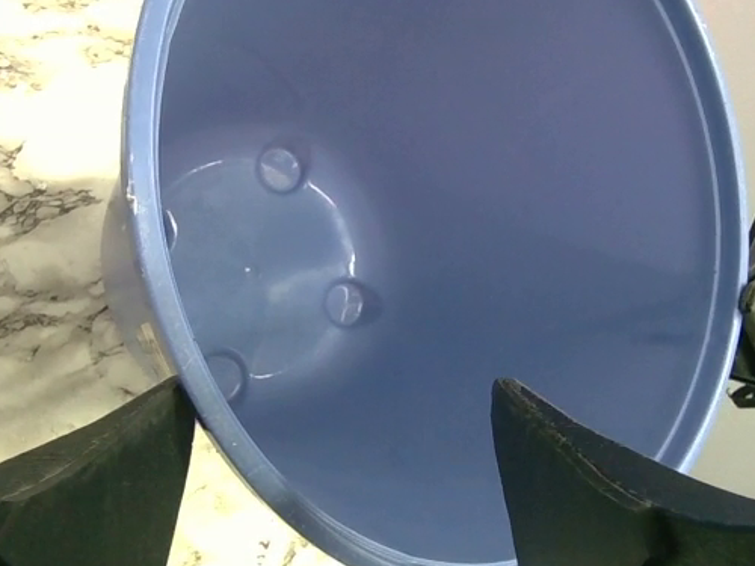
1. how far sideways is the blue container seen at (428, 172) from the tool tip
Maybe 35 mm right.
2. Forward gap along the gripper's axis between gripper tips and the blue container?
Roughly 157 mm.
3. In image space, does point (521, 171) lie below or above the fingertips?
In the 2D image, point (521, 171) is above the fingertips.
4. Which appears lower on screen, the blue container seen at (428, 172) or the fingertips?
In the picture, the fingertips appear lower than the blue container seen at (428, 172).
